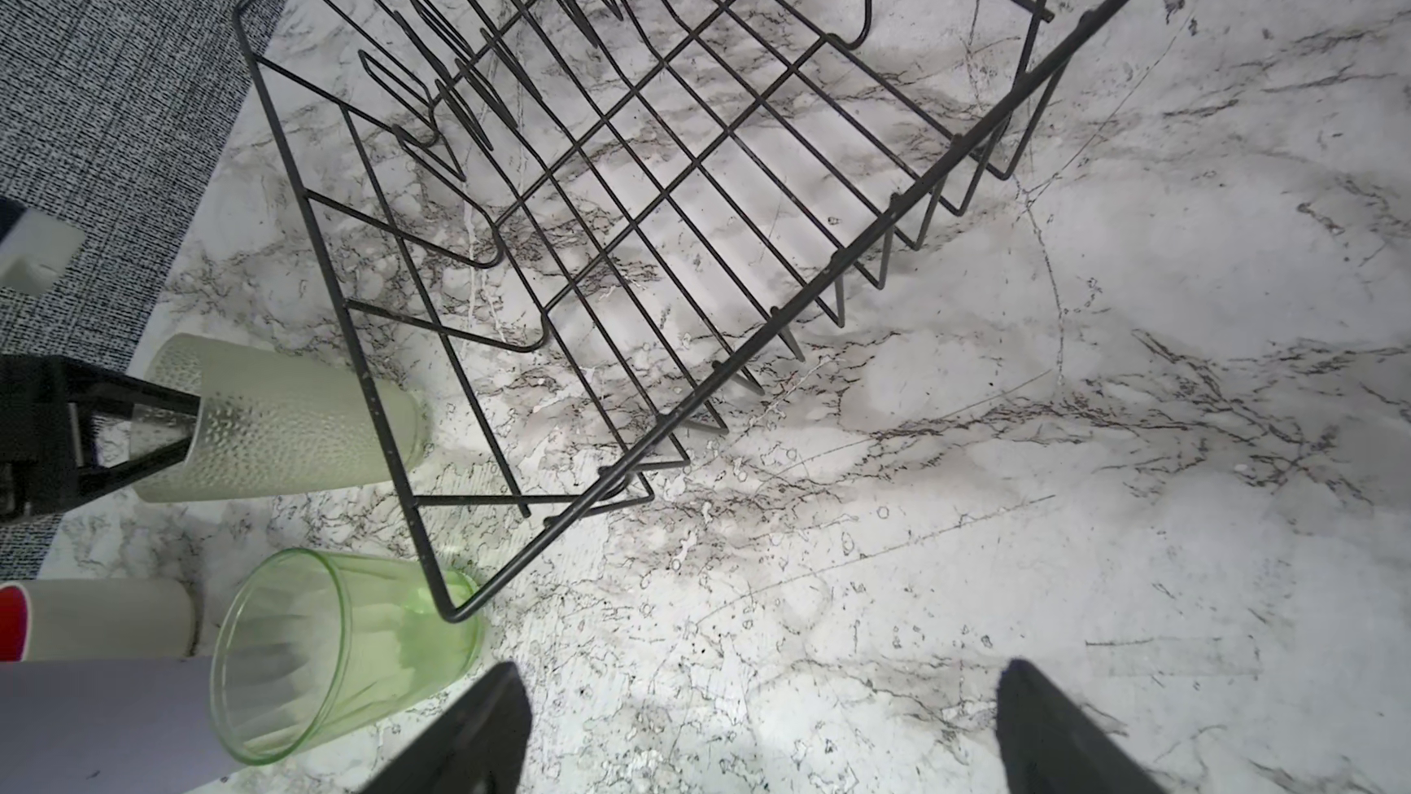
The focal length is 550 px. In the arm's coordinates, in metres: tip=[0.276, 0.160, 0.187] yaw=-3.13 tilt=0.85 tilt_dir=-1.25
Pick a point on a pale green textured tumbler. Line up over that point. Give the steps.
Pale green textured tumbler: at (350, 663)
Going straight down, the gripper lands at: (874, 627)
Error right in the image ≈ -0.214 m
Error up in the image ≈ -0.013 m
Image right, in the arm's axes = (cos(yaw), sin(yaw)) = (cos(-3.13), sin(-3.13)) = (-1.000, -0.012)
Image up, in the arm's axes = (-sin(yaw), cos(yaw)) = (0.012, -1.000)
Move = error right × image right + error up × image up = -0.214 × (-1.000, -0.012) + (-0.013) × (0.012, -1.000) = (0.214, 0.016) m
Goal = tip + move = (0.276, 0.160) + (0.214, 0.016) = (0.490, 0.176) m
Distance to move = √(0.214² + 0.016²) = 0.215 m
Lined up already (within 0.02 m)? 0.215 ≥ 0.02, so no
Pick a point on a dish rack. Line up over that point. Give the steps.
Dish rack: at (583, 72)
Going straight down, the gripper lands at: (874, 627)
Error right in the image ≈ -0.190 m
Error up in the image ≈ 0.360 m
Image right, in the arm's axes = (cos(yaw), sin(yaw)) = (cos(-3.13), sin(-3.13)) = (-1.000, -0.012)
Image up, in the arm's axes = (-sin(yaw), cos(yaw)) = (0.012, -1.000)
Move = error right × image right + error up × image up = -0.190 × (-1.000, -0.012) + 0.360 × (0.012, -1.000) = (0.194, -0.358) m
Goal = tip + move = (0.276, 0.160) + (0.194, -0.358) = (0.470, -0.198) m
Distance to move = √(0.194² + (-0.358)²) = 0.407 m
Lined up already (within 0.02 m)? 0.407 ≥ 0.02, so no
